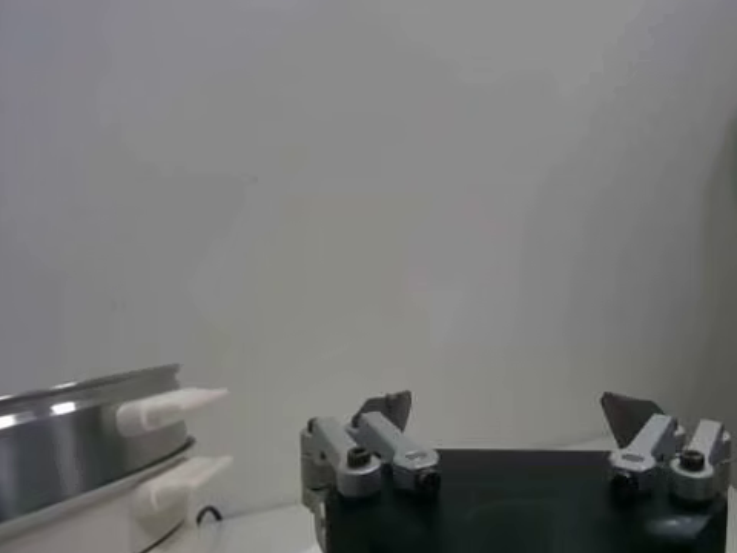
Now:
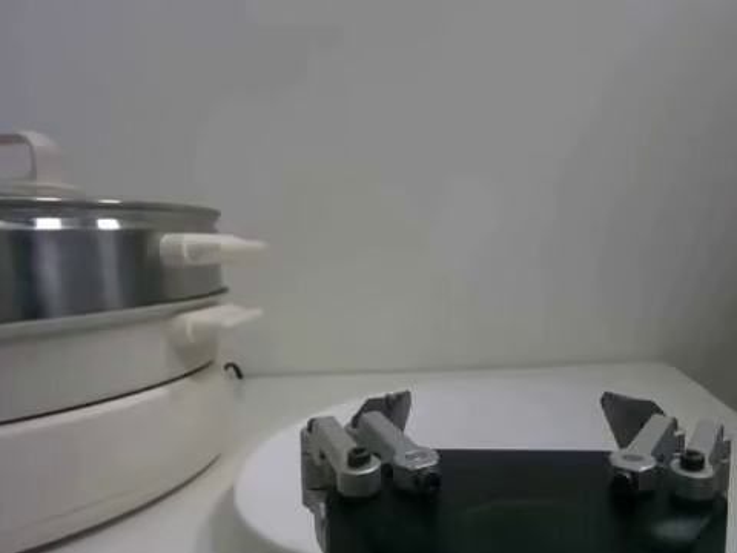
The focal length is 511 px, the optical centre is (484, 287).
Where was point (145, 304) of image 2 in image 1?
[105, 483]
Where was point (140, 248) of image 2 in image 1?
[96, 425]
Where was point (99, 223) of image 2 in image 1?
[53, 410]
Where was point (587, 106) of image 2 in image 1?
[527, 199]
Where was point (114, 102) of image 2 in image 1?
[70, 260]
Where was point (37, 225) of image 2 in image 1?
out of view
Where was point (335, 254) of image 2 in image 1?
[304, 375]
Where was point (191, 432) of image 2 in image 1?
out of view
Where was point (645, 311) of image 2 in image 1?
[617, 382]
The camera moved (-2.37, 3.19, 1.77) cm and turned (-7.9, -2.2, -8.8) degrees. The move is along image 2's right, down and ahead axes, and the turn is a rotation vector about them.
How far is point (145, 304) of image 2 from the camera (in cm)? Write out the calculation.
In image 1: (105, 483)
Lens distortion: small
Without the rotation = (105, 483) rotated by (7.9, 2.2, 8.8) degrees = (128, 348)
Parallax in y = 348 - 304 = 44 px
Pixels from centre = 348 - 287 = 61 px
Depth = (focal length * move down - pixels from centre * move ahead) / parallax = (511 * 3.19 - 61 * 1.77) / 44 = (1630.09 - 107.97) / 44 = 1522.12 / 44 = 34.6 cm
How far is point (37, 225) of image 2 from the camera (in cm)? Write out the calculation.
In image 1: out of view, so can't triangulate
Depth ≈ 29.5 cm
